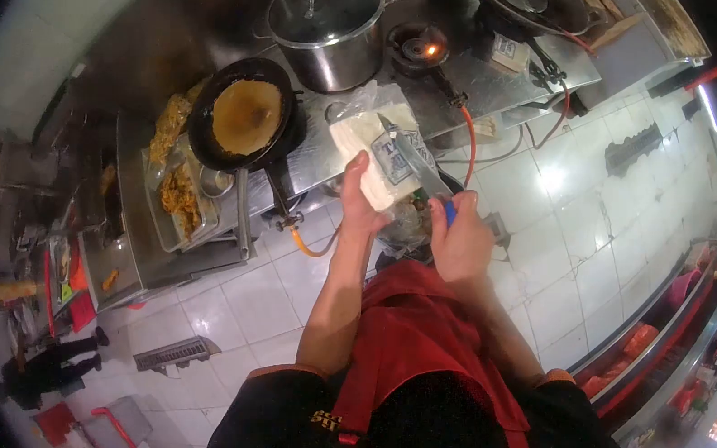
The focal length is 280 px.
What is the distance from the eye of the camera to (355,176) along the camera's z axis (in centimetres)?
34.0

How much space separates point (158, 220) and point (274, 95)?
0.623m

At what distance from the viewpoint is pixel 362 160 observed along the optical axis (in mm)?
327

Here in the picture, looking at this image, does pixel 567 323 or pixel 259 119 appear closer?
pixel 259 119

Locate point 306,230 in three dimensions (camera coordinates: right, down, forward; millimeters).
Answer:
(-241, 33, 1284)

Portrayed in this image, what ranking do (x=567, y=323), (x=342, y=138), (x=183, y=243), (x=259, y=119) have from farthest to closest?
(x=567, y=323) > (x=183, y=243) > (x=259, y=119) > (x=342, y=138)

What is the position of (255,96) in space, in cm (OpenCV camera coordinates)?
(-29.0, -34.7, 67.5)

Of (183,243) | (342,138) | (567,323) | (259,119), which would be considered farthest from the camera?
(567,323)

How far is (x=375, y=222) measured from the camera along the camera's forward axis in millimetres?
385

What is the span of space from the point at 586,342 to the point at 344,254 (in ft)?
6.553

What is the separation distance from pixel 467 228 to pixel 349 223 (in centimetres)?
15.4

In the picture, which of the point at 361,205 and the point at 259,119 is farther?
the point at 259,119

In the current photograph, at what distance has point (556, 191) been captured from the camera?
138.1 cm

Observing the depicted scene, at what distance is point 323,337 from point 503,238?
1.334 metres

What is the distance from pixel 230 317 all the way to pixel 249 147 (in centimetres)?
122.7

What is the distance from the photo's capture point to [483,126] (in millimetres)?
1131

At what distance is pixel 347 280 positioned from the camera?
1.273 feet

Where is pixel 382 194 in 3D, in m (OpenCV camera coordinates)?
(0.029, -0.035, 0.330)

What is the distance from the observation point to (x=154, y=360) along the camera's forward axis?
1.543 m

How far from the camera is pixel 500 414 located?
0.661 feet

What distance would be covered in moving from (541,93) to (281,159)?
0.920m

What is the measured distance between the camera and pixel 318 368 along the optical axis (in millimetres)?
361
